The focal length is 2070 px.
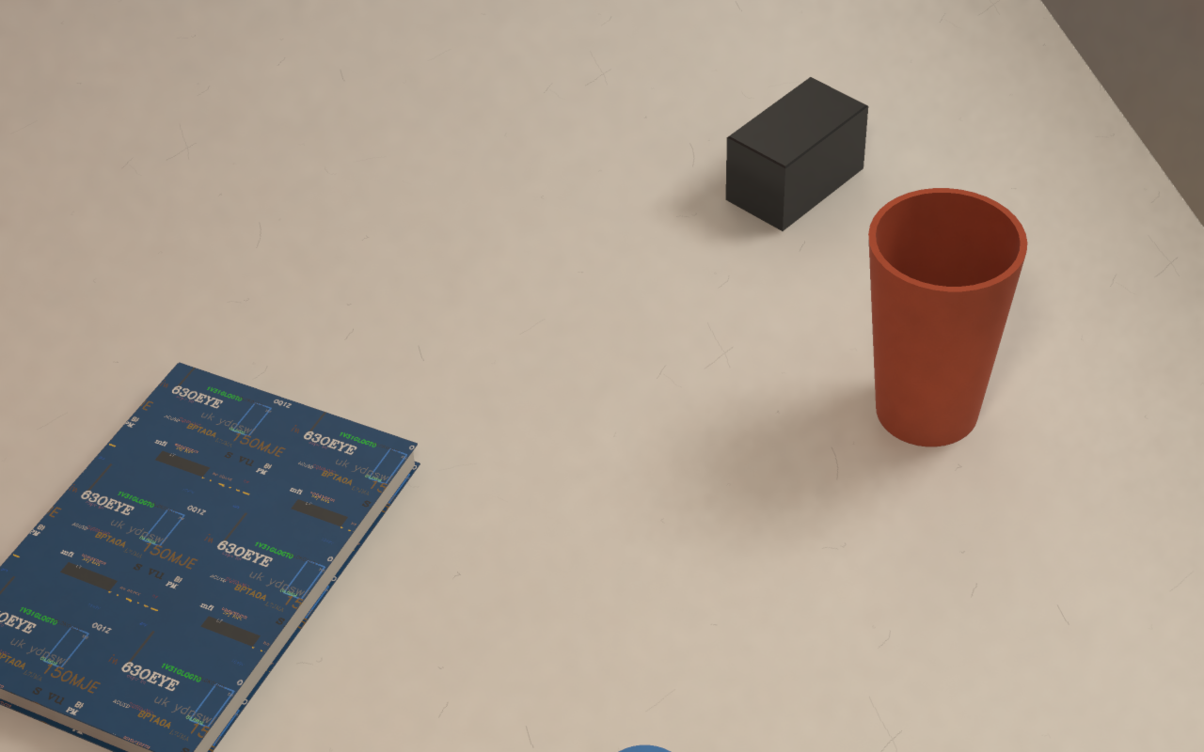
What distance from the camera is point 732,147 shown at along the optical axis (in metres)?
1.003

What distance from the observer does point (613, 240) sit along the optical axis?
1.012m

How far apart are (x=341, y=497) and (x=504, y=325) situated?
0.446 ft

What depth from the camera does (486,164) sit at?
3.464ft

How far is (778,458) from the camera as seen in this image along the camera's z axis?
90.6cm

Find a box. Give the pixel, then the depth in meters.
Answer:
(796,153), 0.990 meters

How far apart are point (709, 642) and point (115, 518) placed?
0.256m

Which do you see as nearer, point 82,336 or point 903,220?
point 903,220

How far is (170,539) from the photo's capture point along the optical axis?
0.864 meters

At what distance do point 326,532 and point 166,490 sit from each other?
7.6cm

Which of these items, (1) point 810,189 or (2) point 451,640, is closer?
(2) point 451,640

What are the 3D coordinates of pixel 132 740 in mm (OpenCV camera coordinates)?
(-180, 140, 793)

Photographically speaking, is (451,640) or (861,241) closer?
(451,640)

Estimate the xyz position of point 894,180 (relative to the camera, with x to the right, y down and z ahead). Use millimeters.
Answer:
(147, -98, 1038)

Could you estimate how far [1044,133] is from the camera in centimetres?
106.1

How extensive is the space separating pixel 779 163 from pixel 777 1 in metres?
0.197

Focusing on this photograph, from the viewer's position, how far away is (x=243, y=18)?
45.40 inches

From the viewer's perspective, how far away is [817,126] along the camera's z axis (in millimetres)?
1005
